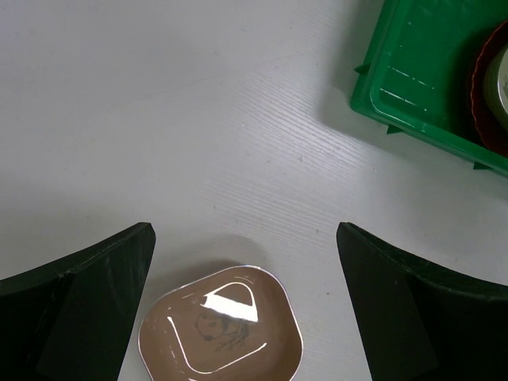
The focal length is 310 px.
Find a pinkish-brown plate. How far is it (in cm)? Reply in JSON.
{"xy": [226, 327], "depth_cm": 32.0}
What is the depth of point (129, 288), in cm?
12.3
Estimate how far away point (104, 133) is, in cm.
27.9
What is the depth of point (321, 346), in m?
0.35
